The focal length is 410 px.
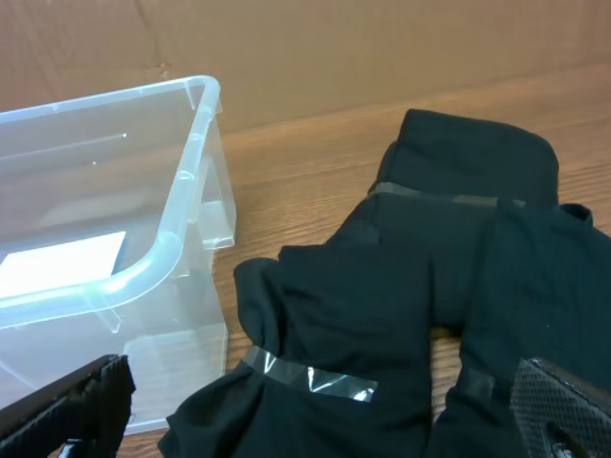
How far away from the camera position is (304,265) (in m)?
0.28

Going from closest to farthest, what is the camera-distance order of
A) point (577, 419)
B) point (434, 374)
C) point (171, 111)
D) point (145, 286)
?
point (577, 419)
point (145, 286)
point (434, 374)
point (171, 111)

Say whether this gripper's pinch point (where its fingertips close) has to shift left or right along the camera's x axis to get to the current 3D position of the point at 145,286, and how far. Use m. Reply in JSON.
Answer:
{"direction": "left", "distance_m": 0.070}

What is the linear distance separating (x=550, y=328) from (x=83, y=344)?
0.770ft

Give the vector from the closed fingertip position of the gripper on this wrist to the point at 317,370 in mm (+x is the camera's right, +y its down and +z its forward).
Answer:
(3, 46, 140)

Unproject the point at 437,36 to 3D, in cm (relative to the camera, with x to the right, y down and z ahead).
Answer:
(18.7, -27.3, 57.3)

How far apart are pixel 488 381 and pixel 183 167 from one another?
20.4 cm

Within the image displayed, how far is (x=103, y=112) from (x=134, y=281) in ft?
0.92

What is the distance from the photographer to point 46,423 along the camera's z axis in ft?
0.23

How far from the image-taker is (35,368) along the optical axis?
0.676 feet

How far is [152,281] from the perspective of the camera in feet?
0.58

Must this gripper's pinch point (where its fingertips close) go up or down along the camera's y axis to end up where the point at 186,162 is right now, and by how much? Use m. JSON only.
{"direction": "up", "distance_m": 0.075}

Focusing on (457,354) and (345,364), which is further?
(457,354)

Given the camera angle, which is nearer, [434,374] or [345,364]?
[345,364]

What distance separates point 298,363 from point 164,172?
0.27 m

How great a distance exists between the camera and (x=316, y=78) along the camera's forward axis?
59.0 centimetres

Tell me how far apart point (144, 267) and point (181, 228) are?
0.03 m

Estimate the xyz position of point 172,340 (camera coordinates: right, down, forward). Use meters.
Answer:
(-0.069, 0.058, 0.220)

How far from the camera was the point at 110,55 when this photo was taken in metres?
0.54

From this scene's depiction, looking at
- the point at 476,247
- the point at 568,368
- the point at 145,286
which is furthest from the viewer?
the point at 476,247

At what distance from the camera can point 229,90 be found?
0.59 meters

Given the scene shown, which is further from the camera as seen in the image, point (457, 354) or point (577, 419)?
point (457, 354)

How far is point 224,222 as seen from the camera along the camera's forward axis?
394 mm

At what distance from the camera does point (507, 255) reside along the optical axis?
0.25m

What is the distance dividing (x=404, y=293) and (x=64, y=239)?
1.199ft

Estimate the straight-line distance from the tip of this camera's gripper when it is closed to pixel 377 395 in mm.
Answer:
141

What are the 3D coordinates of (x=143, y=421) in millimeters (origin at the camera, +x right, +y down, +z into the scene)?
(-100, 120, 259)
